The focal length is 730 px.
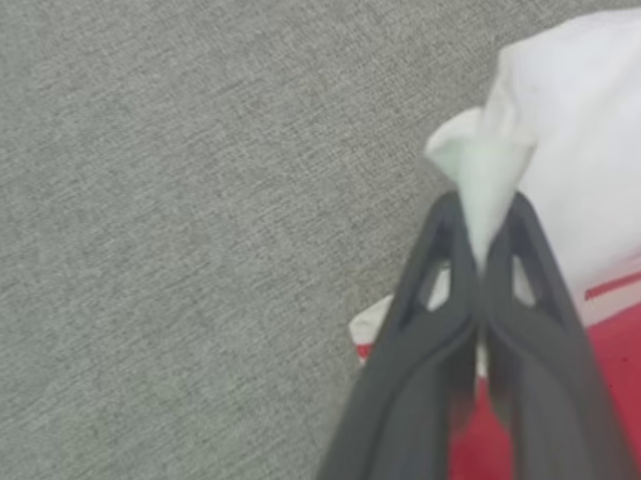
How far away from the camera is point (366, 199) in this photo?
8.03 inches

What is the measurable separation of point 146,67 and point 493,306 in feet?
0.59

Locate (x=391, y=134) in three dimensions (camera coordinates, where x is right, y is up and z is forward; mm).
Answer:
(20, 30, 208)

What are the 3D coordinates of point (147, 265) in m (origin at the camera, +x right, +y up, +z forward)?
(-0.044, -0.006, 0.213)

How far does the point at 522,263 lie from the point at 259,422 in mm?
116

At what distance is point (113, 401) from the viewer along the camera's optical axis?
203 millimetres

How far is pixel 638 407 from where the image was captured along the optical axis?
0.17 metres

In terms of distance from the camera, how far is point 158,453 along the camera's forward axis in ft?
0.65

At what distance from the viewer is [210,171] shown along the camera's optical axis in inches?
8.58

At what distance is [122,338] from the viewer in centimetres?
20.8

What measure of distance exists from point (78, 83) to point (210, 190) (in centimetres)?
5.9

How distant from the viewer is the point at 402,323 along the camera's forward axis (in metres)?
0.08

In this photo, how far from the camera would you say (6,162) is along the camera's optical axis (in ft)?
0.77

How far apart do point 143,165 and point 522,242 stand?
153 millimetres

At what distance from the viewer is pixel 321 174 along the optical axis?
0.687 ft

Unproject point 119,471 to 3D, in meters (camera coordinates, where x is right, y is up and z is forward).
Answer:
(-0.046, -0.055, 0.198)

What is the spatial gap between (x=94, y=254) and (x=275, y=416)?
6.8cm
